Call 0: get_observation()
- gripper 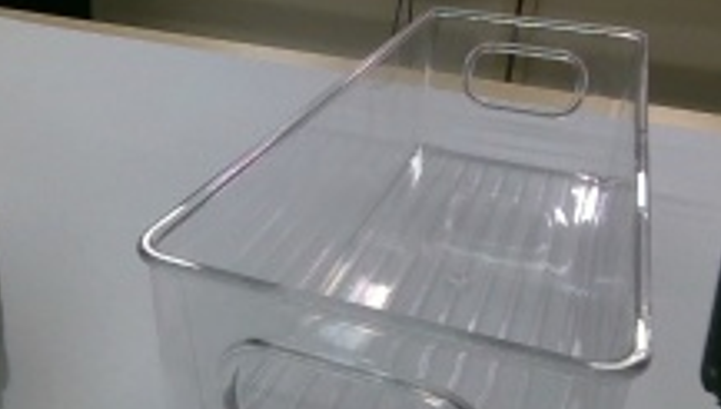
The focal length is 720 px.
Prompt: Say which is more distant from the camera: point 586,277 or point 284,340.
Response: Point 586,277.

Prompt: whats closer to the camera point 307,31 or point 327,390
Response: Point 327,390.

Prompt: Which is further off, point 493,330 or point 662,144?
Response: Point 662,144.

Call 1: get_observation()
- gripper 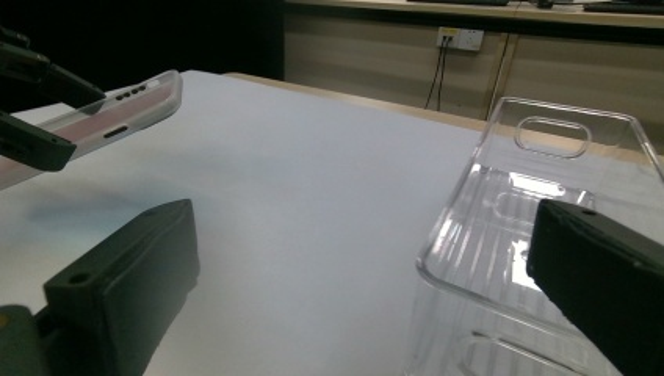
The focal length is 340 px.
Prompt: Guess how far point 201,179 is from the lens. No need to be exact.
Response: About 32 cm.

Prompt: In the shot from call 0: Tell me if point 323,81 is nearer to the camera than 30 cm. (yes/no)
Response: No.

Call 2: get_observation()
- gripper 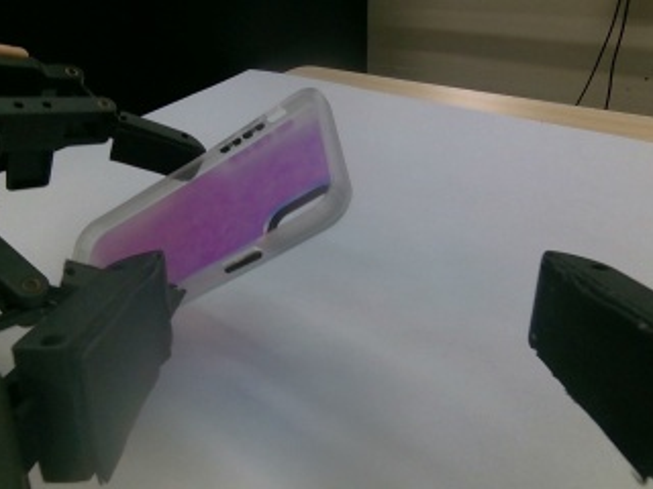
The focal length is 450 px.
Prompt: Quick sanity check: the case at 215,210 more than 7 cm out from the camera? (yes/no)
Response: Yes.

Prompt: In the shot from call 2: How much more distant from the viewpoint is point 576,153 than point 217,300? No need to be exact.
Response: About 9 cm.

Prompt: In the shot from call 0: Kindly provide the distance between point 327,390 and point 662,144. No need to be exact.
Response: About 32 cm.

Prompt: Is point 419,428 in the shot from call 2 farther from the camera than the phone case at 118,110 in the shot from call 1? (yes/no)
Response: No.

